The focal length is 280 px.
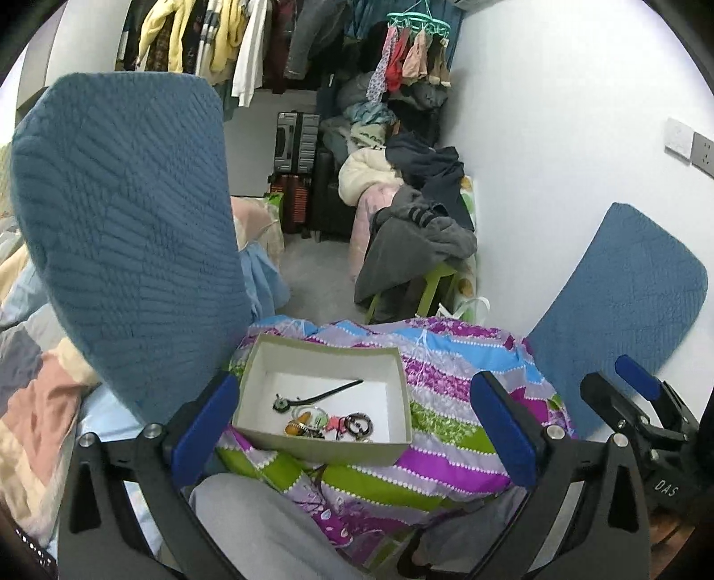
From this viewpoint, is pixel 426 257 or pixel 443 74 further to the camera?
pixel 443 74

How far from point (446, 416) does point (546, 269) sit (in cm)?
54.8

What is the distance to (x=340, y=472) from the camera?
0.362m

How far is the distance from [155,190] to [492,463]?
0.644 m

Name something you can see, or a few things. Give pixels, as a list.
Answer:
- shallow white box (263, 428)

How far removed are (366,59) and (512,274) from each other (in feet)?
4.488

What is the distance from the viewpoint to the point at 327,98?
1.580 metres

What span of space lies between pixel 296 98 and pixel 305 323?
1.903m

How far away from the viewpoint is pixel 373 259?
3.550 ft

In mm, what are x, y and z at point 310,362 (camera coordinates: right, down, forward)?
(-77, 123, 476)

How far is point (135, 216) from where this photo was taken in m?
0.184

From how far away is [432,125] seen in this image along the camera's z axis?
1366 mm

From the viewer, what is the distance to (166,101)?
180mm

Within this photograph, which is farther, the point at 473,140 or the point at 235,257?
the point at 473,140

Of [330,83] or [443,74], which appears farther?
[330,83]

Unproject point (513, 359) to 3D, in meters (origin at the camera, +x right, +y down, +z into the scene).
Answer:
(0.383, 0.157, 0.564)

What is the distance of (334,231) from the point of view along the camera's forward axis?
178.6cm

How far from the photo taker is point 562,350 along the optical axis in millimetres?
527
